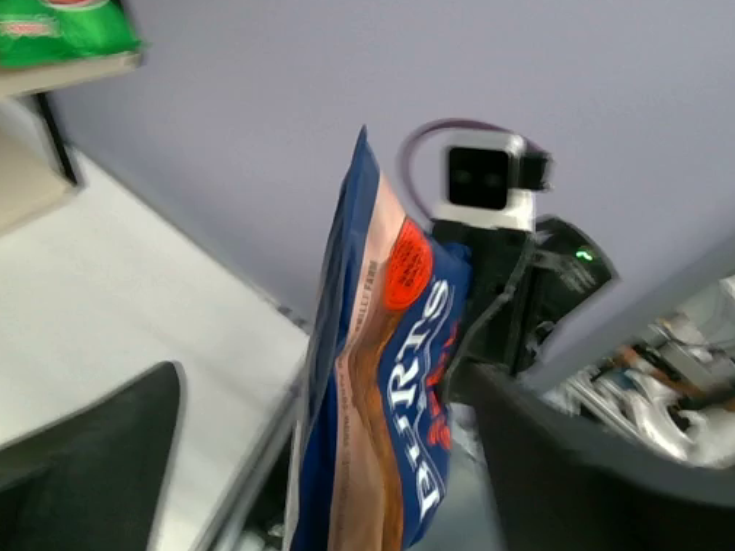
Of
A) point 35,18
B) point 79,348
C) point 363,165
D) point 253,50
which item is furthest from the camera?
point 253,50

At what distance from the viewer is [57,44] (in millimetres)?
477

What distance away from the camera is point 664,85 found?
686 mm

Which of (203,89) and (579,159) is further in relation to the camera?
(203,89)

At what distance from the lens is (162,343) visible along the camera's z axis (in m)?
0.674

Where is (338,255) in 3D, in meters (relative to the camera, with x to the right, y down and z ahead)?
(-0.007, -0.005, 0.131)

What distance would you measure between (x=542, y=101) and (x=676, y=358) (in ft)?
1.648

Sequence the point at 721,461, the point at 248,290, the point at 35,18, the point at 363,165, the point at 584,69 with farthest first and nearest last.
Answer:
1. the point at 721,461
2. the point at 248,290
3. the point at 584,69
4. the point at 35,18
5. the point at 363,165

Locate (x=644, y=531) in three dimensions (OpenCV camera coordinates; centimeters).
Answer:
(3.2, 2.9, 6.5)

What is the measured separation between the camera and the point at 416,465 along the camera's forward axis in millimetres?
177

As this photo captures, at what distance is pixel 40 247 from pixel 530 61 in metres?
0.626

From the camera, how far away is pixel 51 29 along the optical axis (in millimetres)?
469

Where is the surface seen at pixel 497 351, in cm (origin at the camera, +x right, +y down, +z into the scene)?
(7.1, 4.2, 31.5)

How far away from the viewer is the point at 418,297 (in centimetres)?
16.7

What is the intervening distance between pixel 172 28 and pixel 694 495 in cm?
85.4

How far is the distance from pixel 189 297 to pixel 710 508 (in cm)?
75.3

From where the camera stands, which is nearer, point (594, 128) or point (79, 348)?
point (79, 348)

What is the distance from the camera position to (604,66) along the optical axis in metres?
0.689

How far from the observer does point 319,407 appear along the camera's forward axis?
12.8cm

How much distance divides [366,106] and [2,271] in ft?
1.596

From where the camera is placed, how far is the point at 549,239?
394 mm

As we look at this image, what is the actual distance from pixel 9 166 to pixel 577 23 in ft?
2.272

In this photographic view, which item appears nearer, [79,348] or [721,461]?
[79,348]
